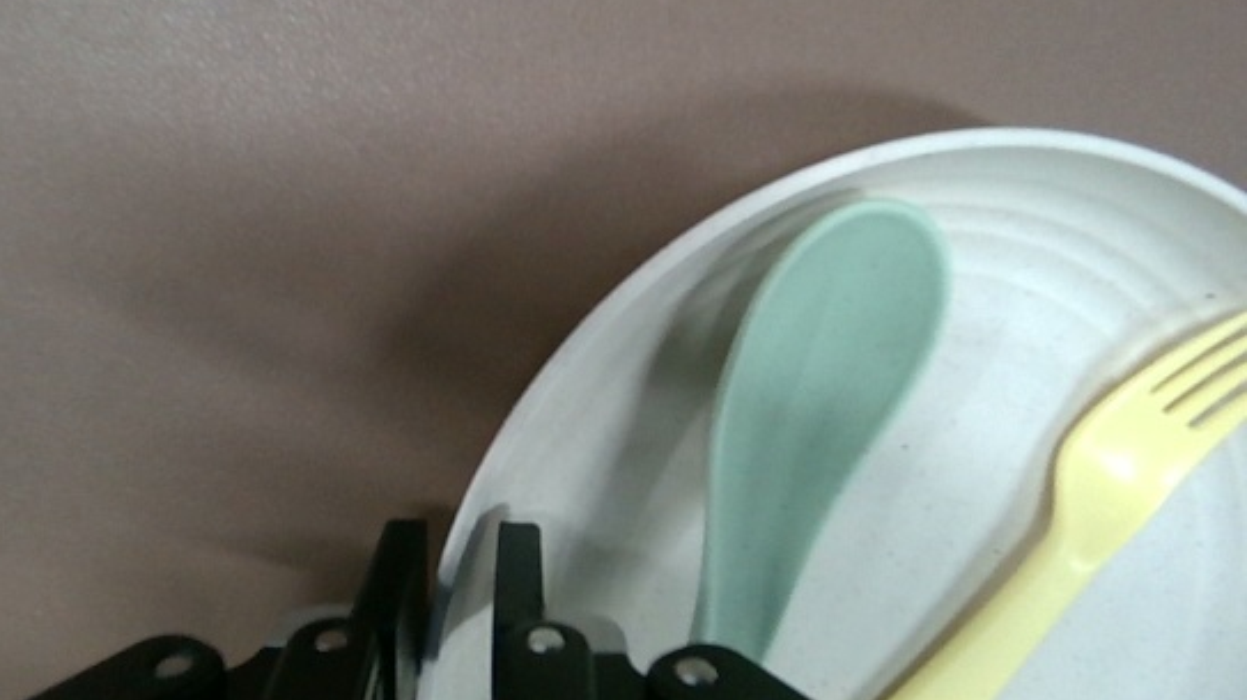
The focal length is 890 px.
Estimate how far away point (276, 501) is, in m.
0.165
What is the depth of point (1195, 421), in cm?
16.6
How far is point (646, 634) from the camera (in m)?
0.164
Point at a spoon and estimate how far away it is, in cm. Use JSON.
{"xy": [811, 402], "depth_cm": 15.7}
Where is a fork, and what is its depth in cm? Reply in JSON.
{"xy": [1075, 517], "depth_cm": 16.9}
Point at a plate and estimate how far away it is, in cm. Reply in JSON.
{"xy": [1029, 253], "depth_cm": 16.0}
